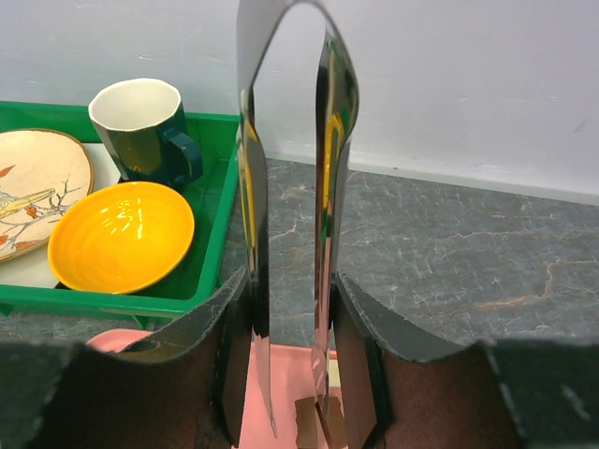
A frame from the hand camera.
How far does the camera sit from pixel column 355, row 32? No need to be exact. -> 37 cm
Based on this photo, what's the distance between pixel column 573, row 298 and pixel column 83, row 278? No need to be exact. -> 46 cm
Need the camera-distance difference: pixel column 293, row 49 minus pixel column 170, row 314. No need to be exact. -> 11 cm
Please tell me the depth of pixel column 32, row 91 as seen from the camera. No need to be exact. -> 49 cm
Next: pixel column 367, row 122 or pixel column 573, row 298, which is closer to the camera? -> pixel column 573, row 298
